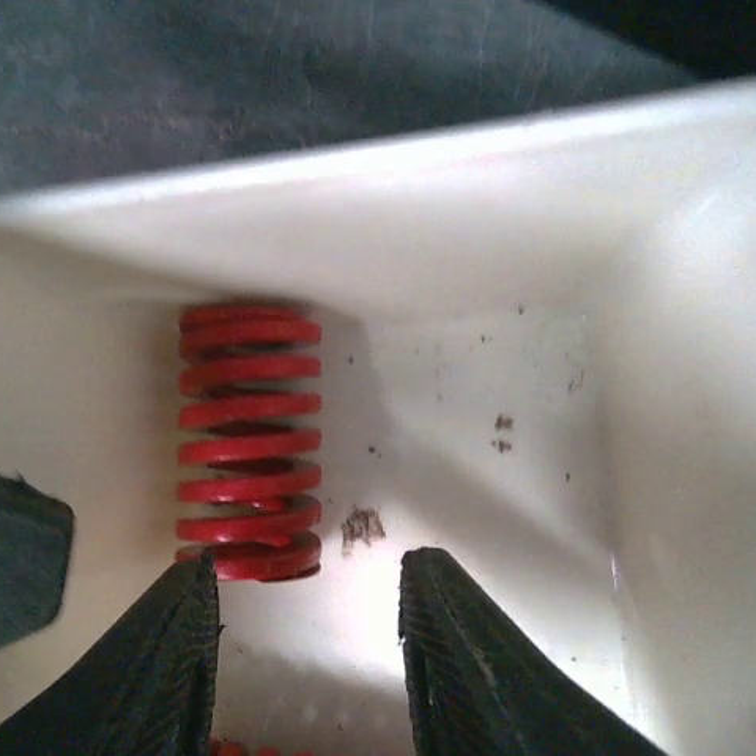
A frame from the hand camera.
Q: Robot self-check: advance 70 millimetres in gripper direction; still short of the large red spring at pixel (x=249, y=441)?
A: no
